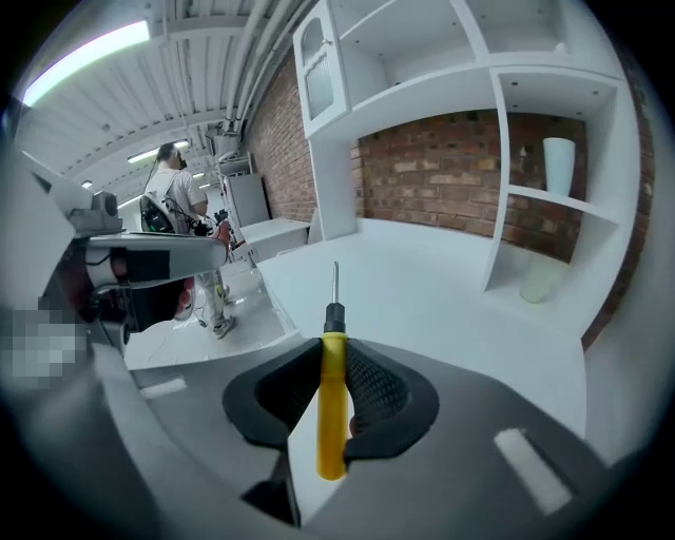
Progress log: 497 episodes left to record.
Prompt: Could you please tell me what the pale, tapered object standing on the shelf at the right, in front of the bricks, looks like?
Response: It looks like a pale blue-white vase or cup.

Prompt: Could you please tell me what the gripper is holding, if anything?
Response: A yellow-handled screwdriver

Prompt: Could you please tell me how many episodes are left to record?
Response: There are 497 episodes left to record.

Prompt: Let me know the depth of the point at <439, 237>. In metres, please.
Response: It's about 0.568 meters away.

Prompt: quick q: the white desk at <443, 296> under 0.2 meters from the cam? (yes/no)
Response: No.

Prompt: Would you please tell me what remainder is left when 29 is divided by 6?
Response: A remainder of 5

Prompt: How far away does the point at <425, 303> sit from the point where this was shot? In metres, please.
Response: Roughly 0.327 meters.

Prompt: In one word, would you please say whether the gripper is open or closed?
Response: Closed

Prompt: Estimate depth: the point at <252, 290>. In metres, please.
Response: Estimated at 2.137 meters.

